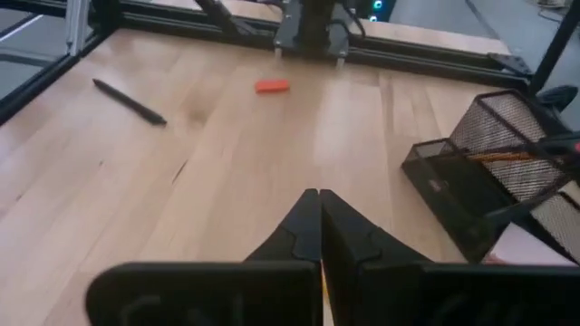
pixel <449, 257>/pixel <333, 229> farther from lens: pixel <449, 257>
pixel <199, 214>/pixel <125, 119> farther from lens: pixel <125, 119>
direct distance pixel <489, 176>–pixel <15, 143> (centimetres): 53.7
